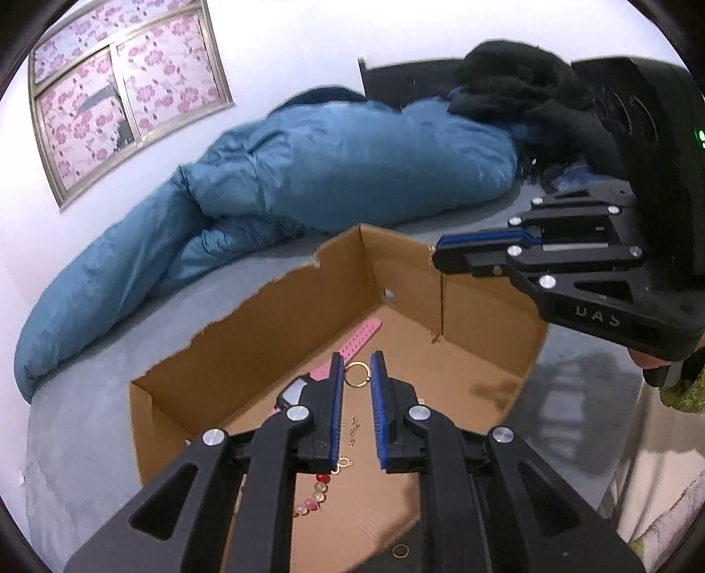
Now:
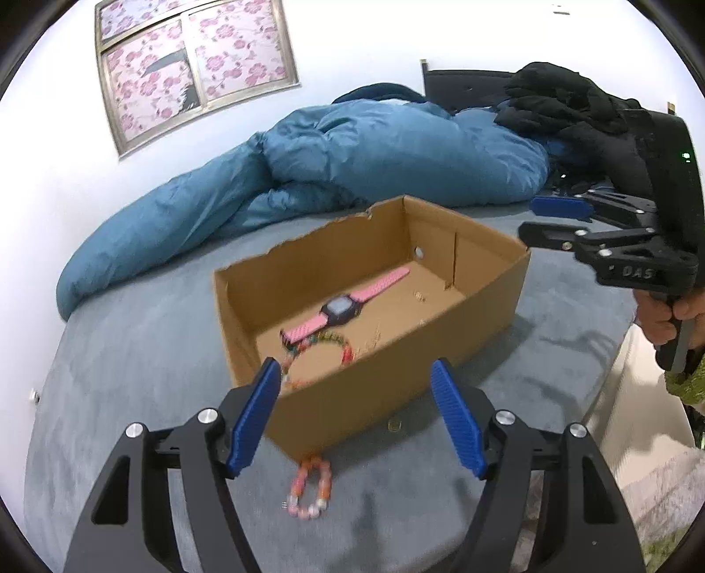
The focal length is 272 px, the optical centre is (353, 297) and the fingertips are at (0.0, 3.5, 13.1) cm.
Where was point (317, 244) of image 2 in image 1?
[252, 318]
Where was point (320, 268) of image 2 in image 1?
[264, 345]
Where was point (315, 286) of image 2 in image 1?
[263, 368]
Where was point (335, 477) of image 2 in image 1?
out of view
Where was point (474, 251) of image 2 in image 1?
[469, 297]
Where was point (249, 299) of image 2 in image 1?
[183, 402]
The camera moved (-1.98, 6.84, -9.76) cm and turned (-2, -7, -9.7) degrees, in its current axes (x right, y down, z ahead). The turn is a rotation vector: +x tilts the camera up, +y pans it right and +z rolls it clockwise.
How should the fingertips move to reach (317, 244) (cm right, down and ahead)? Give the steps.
In image 1: (252, 318)
Lens distortion: small
With the camera's turn undone = (252, 318) rotated by (2, 7, 9.7) degrees = (287, 294)
Parallax in y = 294 - 244 = 50 px
Pixels from centre = 294 - 297 = -3 px
Depth = (focal length * move down - pixels from centre * move ahead) / parallax = (272 * 6.84 - (-3) * (-9.76)) / 50 = (1860.48 - 29.28) / 50 = 1831.2 / 50 = 36.6 cm
Right of the camera = (x - centre x) * depth / focal length = (317 - 353) * 36.6 / 272 = -4.8 cm
Down from the camera = (y - centre y) * depth / focal length = (244 - 297) * 36.6 / 272 = -7.1 cm
Offset = (right, down, depth) - fingertips = (-4.8, -7.1, 36.6) - (0.0, 3.5, 13.1) = (-4.8, -10.6, 23.5) cm
Between the fingers? no
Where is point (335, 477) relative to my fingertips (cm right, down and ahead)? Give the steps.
In image 1: out of view, so can't triangulate
Depth by eye: about 20.1 cm
Right of the camera: about -1.6 cm
Down from the camera: about 15.9 cm
Offset = (right, down, depth) - fingertips = (-1.6, 15.9, 20.1) - (0.0, 3.5, 13.1) = (-1.6, 12.4, 7.0) cm
Between the fingers? no
